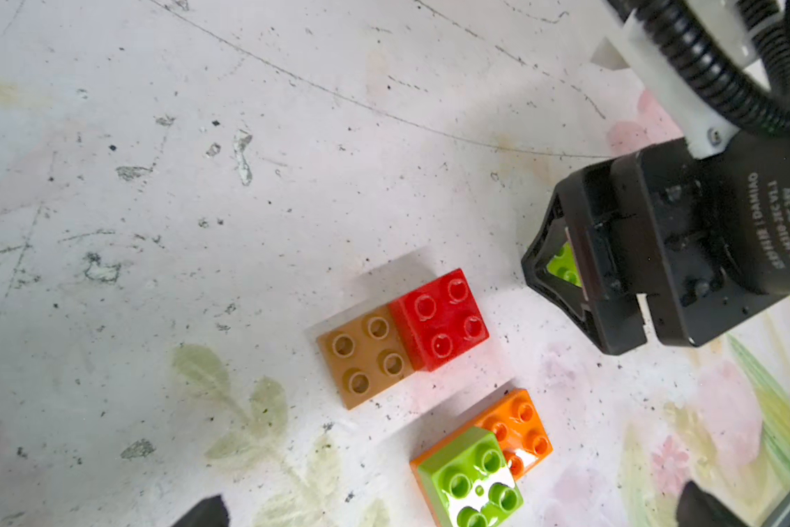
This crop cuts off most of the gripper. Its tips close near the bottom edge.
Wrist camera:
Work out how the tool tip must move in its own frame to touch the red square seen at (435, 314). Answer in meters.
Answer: Go 0.009 meters left, 0.021 meters down and 0.104 meters forward.
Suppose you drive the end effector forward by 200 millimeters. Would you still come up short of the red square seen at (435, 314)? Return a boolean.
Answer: False
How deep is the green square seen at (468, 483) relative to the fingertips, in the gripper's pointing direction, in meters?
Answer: Still 0.066 meters.
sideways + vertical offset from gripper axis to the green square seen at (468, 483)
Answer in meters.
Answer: Move 0.005 meters right and 0.070 meters down.
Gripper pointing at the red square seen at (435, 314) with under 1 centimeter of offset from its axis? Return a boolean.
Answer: False
